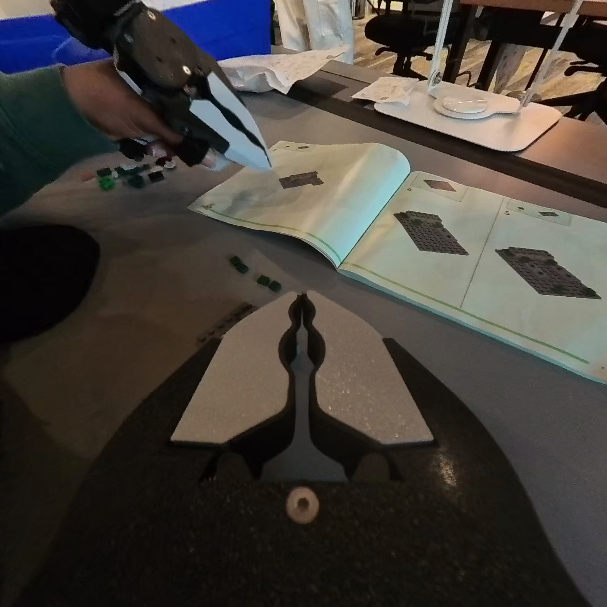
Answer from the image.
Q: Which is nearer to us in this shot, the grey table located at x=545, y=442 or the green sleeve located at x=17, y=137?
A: The grey table sits closer.
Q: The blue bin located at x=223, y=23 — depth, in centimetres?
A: It's about 52.7 centimetres away.
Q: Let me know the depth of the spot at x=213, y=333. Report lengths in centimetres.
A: It's about 20.9 centimetres away.
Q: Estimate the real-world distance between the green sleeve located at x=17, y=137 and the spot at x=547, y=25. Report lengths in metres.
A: roughly 1.843 metres
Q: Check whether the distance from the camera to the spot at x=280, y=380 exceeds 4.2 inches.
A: no
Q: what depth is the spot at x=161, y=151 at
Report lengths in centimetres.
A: It's about 27.9 centimetres away.
